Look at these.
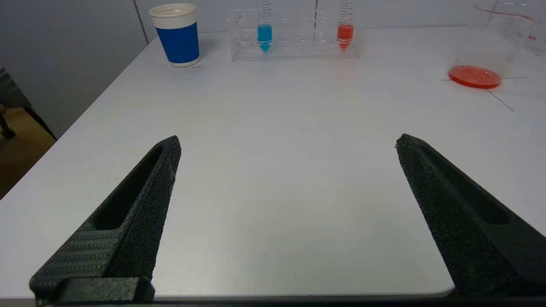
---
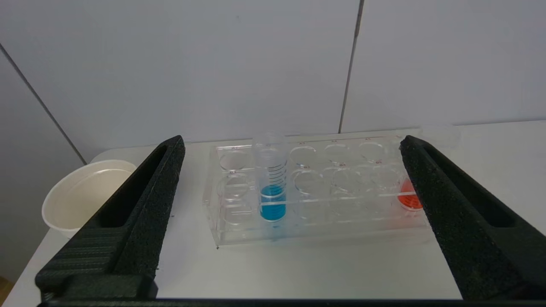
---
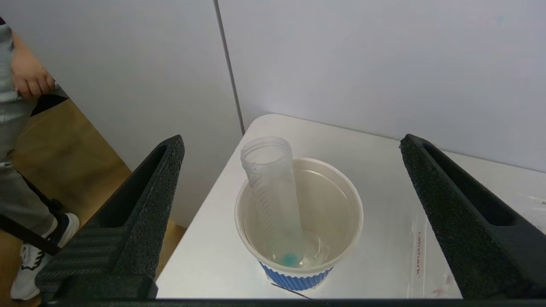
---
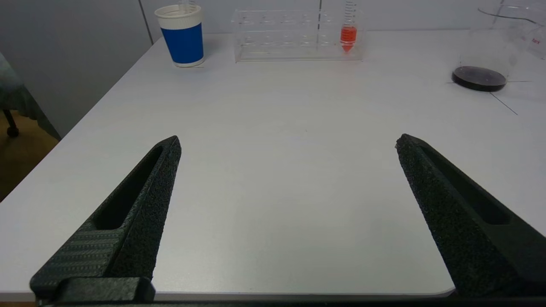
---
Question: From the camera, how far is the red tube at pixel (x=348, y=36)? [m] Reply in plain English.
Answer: Looks like 0.498 metres.

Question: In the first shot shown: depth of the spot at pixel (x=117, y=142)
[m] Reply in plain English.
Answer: Looks like 0.349 metres.

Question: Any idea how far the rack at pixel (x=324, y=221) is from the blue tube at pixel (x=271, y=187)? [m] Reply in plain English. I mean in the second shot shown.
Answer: Close to 0.099 metres.

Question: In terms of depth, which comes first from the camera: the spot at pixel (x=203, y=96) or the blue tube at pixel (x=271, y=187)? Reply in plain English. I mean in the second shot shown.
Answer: That would be the blue tube at pixel (x=271, y=187).

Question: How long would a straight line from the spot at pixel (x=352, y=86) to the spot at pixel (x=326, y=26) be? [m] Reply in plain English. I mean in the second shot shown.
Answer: Best guess: 0.095 metres.

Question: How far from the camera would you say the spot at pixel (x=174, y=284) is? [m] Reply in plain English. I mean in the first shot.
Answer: Close to 0.216 metres.

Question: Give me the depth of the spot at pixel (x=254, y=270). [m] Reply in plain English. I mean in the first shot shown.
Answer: Its depth is about 0.221 metres.

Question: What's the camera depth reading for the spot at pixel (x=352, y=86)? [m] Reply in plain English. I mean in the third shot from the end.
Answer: Approximately 0.376 metres.

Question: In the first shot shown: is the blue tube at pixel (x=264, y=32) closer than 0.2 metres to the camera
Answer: No

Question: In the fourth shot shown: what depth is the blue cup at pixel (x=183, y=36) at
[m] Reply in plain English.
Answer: It's roughly 0.470 metres from the lens.

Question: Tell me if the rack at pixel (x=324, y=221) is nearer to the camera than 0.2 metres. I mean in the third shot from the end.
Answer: No

